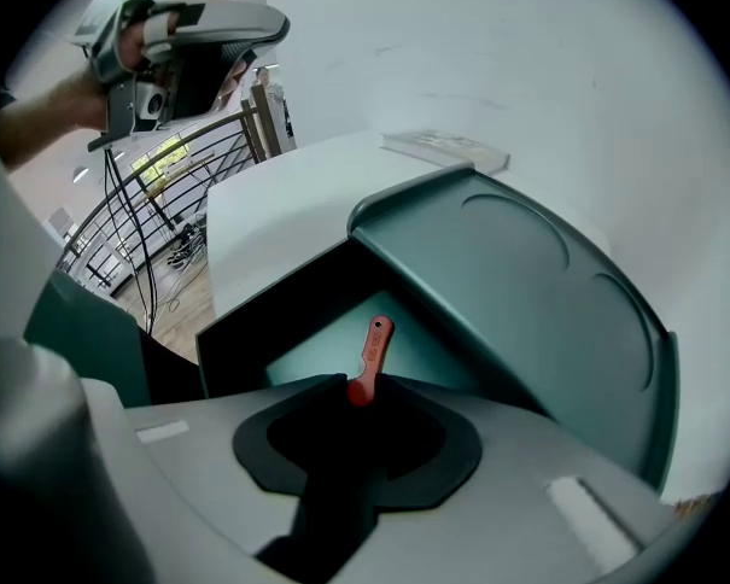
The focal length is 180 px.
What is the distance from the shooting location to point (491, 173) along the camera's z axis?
0.271 metres

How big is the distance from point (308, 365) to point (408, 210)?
0.424ft

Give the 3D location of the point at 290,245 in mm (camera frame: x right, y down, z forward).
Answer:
(-91, -56, 208)

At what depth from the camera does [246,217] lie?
26.0 centimetres

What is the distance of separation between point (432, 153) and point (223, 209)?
1.435ft

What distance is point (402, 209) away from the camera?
10.6 cm

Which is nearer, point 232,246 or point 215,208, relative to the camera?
point 232,246

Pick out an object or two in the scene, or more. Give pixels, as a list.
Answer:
- red utility knife (372,354)

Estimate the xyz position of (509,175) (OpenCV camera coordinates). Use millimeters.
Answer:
(288, -230, 267)

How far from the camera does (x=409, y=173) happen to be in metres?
0.282

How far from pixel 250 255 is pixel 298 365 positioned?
0.160 meters

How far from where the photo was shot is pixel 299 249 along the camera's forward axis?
0.667ft

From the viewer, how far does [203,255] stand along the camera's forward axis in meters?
1.411

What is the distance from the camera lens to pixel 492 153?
0.259 m

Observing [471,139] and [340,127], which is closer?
[471,139]

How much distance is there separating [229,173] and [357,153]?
3168 mm

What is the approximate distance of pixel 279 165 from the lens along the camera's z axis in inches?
15.00

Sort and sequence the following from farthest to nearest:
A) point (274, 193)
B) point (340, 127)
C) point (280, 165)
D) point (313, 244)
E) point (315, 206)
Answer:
point (340, 127) > point (280, 165) > point (274, 193) > point (315, 206) > point (313, 244)
